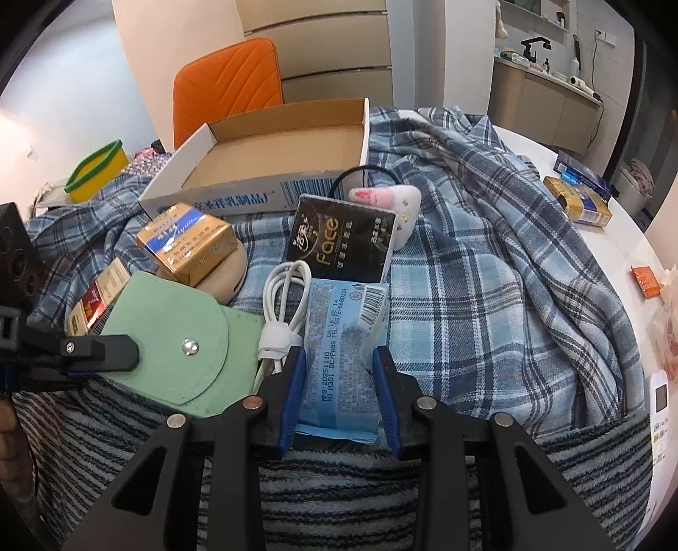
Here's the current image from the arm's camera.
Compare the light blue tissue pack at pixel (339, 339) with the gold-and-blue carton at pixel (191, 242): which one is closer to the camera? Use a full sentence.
In the depth comparison of the light blue tissue pack at pixel (339, 339) and the gold-and-blue carton at pixel (191, 242), the closer one is the light blue tissue pack.
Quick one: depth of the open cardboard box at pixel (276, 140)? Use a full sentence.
The estimated depth of the open cardboard box at pixel (276, 140) from the camera is 0.297 m.
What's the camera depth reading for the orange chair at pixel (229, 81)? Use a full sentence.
The depth of the orange chair at pixel (229, 81) is 0.441 m.
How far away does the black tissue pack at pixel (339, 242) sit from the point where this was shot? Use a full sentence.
The picture puts the black tissue pack at pixel (339, 242) at a depth of 0.152 m.
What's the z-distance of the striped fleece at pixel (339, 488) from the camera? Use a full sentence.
The striped fleece at pixel (339, 488) is at a depth of 0.074 m.
